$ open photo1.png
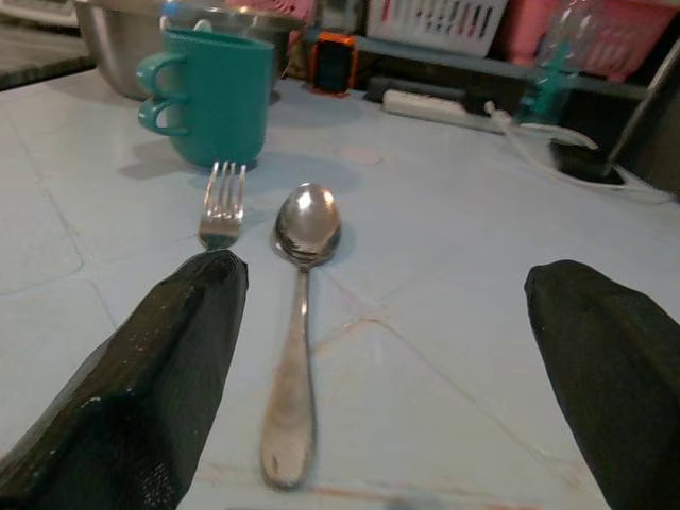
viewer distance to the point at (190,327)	6.9cm
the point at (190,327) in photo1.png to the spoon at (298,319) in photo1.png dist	13.6cm
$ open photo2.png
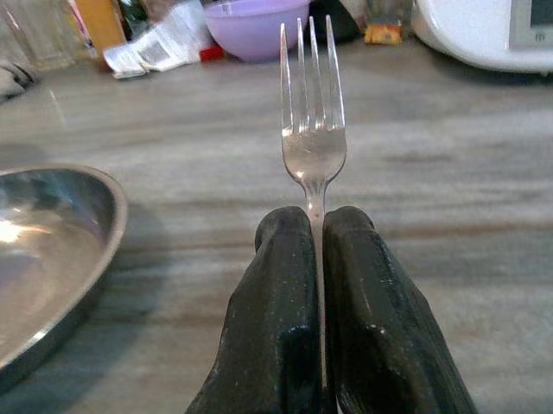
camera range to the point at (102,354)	13.2cm
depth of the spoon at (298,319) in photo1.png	20.3cm
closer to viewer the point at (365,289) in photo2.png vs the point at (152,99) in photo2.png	the point at (365,289) in photo2.png
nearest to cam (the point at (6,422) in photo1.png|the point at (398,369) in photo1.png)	the point at (6,422) in photo1.png
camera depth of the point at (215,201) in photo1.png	28.0cm
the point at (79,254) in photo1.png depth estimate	22.2cm
